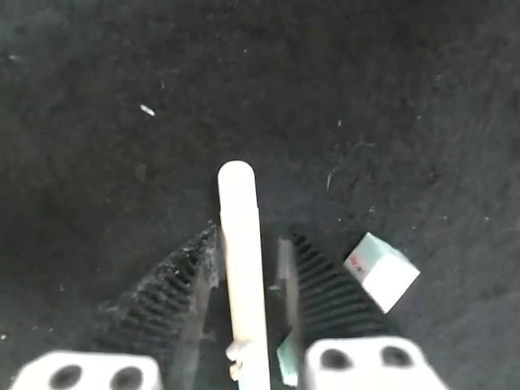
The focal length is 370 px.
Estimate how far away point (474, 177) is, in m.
0.14
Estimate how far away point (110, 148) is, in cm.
11.8
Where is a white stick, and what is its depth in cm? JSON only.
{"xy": [239, 219], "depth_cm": 11.8}
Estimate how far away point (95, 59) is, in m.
0.11
